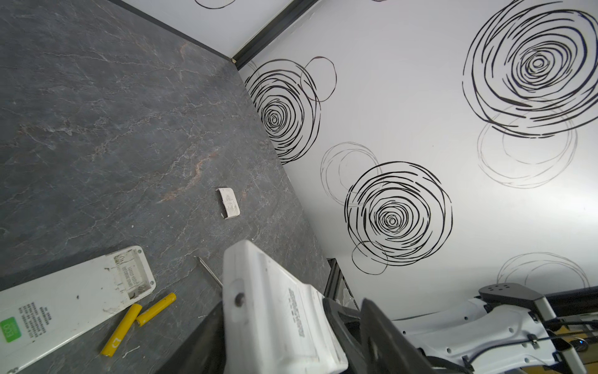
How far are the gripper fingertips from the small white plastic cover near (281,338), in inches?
roughly 0.5 inches

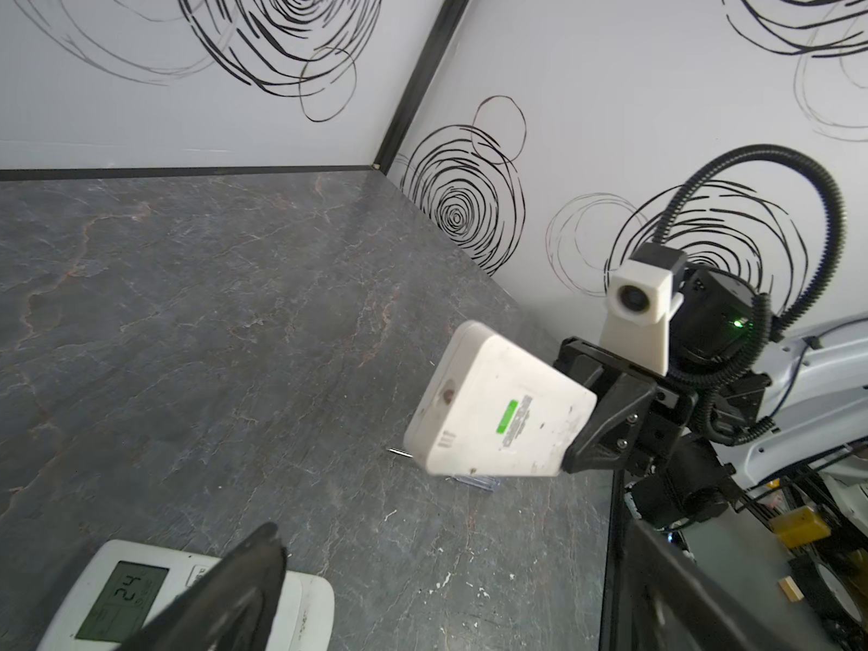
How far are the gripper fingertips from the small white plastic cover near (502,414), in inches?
roughly 2.5 inches

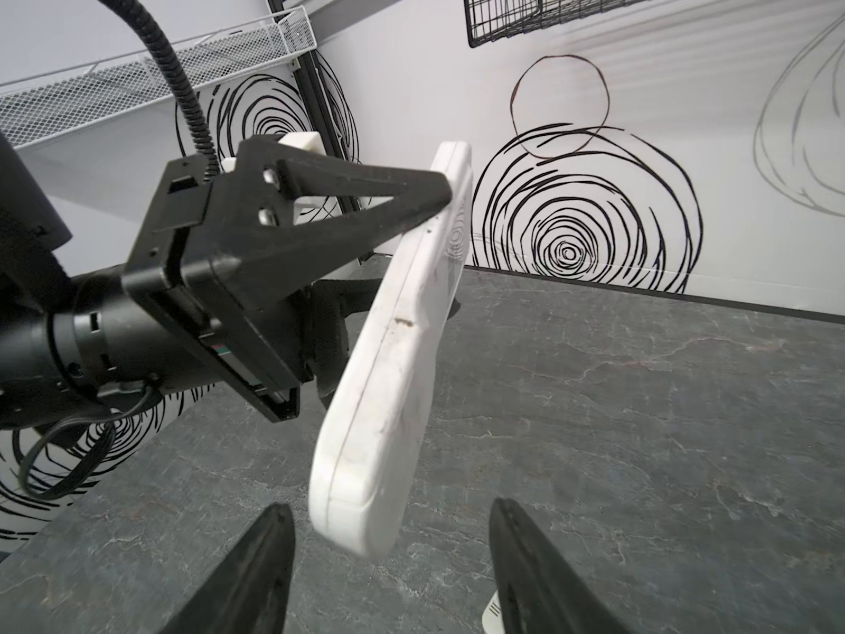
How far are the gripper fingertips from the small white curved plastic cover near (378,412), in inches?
roughly 1.1 inches

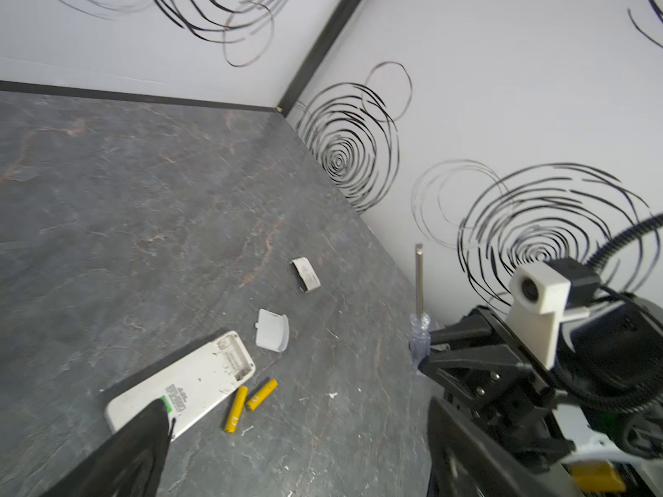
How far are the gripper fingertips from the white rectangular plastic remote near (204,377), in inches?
roughly 8.6 inches

